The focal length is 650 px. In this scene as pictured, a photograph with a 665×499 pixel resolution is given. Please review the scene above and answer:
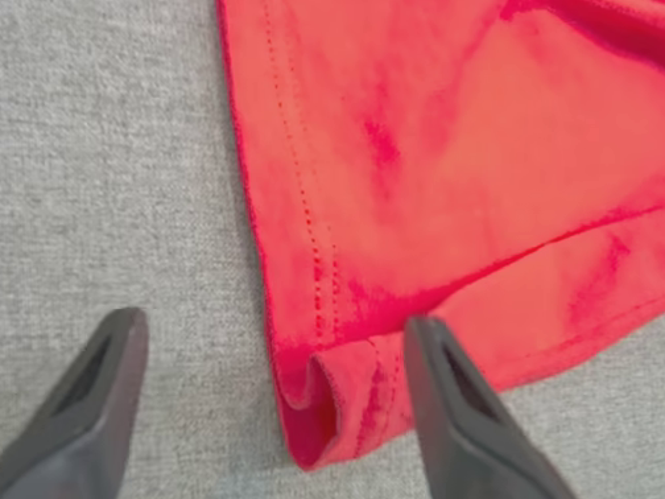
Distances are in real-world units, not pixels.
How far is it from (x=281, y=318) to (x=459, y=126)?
73 millimetres

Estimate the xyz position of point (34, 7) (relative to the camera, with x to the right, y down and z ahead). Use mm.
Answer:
(-59, -49, 125)

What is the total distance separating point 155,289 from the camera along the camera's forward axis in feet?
0.415

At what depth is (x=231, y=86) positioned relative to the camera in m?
0.145

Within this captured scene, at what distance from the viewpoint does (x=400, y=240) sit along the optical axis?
0.155 meters

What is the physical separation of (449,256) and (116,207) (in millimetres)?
82

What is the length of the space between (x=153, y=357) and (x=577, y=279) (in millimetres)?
114

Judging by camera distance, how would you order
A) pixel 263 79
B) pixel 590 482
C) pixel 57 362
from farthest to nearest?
1. pixel 590 482
2. pixel 263 79
3. pixel 57 362

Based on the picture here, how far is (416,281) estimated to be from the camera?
15.6 centimetres

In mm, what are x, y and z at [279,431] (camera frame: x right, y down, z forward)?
(-12, 39, 137)

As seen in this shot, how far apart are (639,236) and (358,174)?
0.088 m

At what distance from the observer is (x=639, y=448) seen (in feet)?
0.670

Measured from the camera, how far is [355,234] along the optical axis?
14.9 cm

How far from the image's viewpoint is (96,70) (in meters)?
0.130

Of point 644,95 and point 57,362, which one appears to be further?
point 644,95

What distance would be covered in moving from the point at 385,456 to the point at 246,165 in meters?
0.075

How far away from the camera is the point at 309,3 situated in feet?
0.516

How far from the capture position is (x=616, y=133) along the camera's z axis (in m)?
0.208

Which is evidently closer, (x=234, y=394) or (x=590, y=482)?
(x=234, y=394)

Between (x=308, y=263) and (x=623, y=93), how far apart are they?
0.129 m

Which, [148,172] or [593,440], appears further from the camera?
[593,440]

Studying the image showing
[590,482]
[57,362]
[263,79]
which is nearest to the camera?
[57,362]

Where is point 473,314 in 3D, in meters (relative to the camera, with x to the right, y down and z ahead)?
(0.033, 0.016, 0.158)
